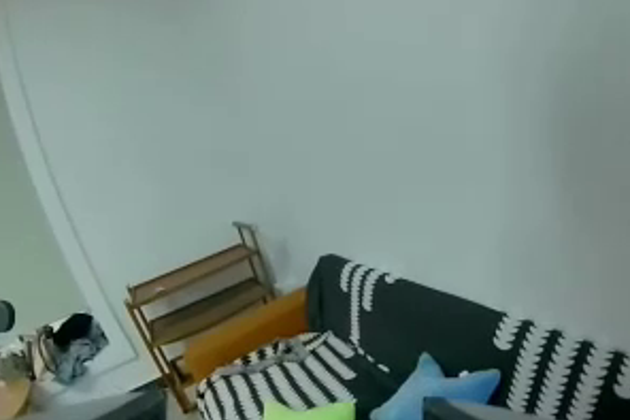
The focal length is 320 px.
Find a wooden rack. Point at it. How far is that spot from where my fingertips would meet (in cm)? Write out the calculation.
Where the fingertips would meet: at (269, 397), depth: about 10.7 cm
Wooden rack: at (190, 320), depth: about 158.2 cm
Forward = object depth - fingertip depth = 158.2 - 10.7 = 147.5 cm
Right of the fingertips: about -49.5 cm
Down from the fingertips: about 33.2 cm
Total distance = sqrt(forward^2 + right^2 + down^2) = sqrt(147.5^2 + (-49.5)^2 + 33.2^2) = 159.1 cm
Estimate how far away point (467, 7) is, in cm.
47.2
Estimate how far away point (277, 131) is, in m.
1.253
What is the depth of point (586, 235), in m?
0.450
